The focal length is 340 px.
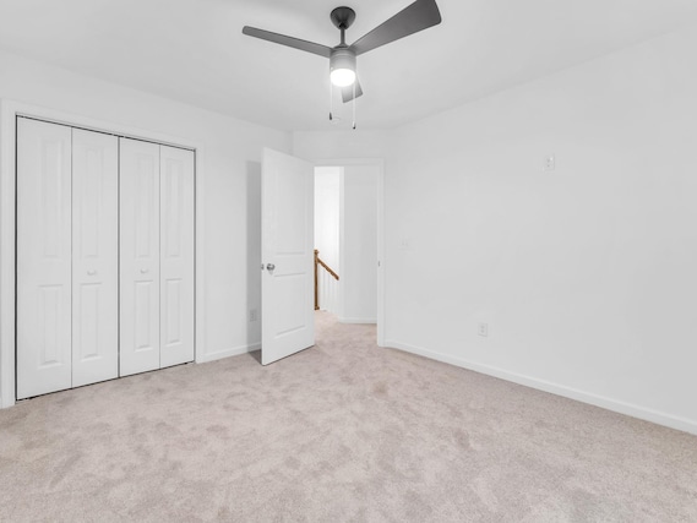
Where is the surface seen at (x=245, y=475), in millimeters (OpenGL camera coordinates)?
(-480, -996, -1583)

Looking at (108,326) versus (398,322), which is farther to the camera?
(398,322)

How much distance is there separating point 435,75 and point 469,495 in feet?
8.58

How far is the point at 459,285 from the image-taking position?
3.16m

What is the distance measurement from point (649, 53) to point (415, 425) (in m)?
2.69

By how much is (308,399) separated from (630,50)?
3096mm

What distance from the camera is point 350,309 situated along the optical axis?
5.05 metres

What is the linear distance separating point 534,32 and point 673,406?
93.7 inches

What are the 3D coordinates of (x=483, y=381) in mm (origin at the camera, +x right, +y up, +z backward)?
(1077, -967, -2799)

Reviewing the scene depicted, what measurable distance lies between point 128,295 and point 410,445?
241cm

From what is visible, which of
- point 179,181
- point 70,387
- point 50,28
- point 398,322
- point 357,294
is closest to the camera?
point 50,28

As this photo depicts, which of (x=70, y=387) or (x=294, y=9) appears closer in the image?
(x=294, y=9)

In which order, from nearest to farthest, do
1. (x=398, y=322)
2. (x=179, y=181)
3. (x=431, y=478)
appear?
(x=431, y=478) → (x=179, y=181) → (x=398, y=322)

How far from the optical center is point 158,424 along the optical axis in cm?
203

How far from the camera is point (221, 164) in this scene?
3.25 metres

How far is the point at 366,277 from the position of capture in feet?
16.7

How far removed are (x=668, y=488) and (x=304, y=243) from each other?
9.89 ft

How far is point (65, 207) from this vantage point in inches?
95.7

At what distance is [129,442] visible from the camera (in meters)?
1.82

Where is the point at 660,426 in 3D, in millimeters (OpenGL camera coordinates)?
(1869, -993, -2118)

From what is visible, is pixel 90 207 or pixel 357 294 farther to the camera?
pixel 357 294

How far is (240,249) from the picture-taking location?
341 cm

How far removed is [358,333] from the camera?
436cm
